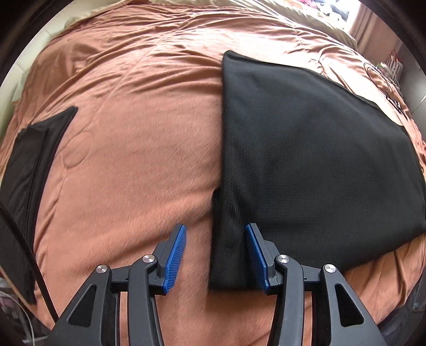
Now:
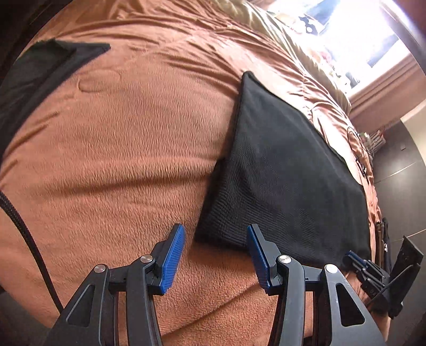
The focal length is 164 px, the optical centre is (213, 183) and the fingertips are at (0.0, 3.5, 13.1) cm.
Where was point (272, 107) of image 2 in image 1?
[269, 79]
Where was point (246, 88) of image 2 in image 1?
[230, 73]
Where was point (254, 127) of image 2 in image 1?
[250, 117]
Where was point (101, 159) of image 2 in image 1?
[100, 234]
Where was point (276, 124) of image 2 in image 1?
[280, 98]
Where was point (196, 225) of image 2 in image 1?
[207, 274]
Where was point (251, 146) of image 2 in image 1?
[249, 148]
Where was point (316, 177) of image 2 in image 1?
[349, 143]
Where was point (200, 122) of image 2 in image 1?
[184, 146]
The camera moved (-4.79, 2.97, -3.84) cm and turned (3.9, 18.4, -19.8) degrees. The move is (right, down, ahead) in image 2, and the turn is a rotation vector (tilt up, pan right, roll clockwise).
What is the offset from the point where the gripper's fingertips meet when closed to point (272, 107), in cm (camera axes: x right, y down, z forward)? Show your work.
Same point in image 1: (269, 79)
Lens distortion: too large to triangulate
Depth by eye ≈ 26.0 cm
Right of the camera ≈ 10.7 cm
Down from the camera ≈ -13.9 cm
Offset = (right, down, depth) - fingertips = (10.7, -13.9, 26.0) - (0.0, 3.5, 13.1) = (10.7, -17.4, 12.9) cm
Between the fingers? no
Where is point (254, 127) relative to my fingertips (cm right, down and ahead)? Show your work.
Same point in image 1: (250, 117)
Lens distortion: small
With the camera's turn undone = (250, 117) rotated by (-3.9, -18.4, 19.8) degrees = (215, 138)
Parallax in x = 215 - 254 = -39 px
Pixels from centre = 215 - 213 = 2 px
Depth = (focal length * move right - pixels from centre * move ahead) / parallax = (164 * (-4.79) - 2 * (-3.84)) / (-39) = (-785.56 - (-7.68)) / (-39) = -777.88 / (-39) = 19.9 cm
Right of the camera ≈ 5.3 cm
Down from the camera ≈ -7.3 cm
Offset = (right, down, depth) - fingertips = (5.3, -7.3, 19.9) - (0.0, 3.5, 13.1) = (5.3, -10.8, 6.8) cm
Between the fingers? no
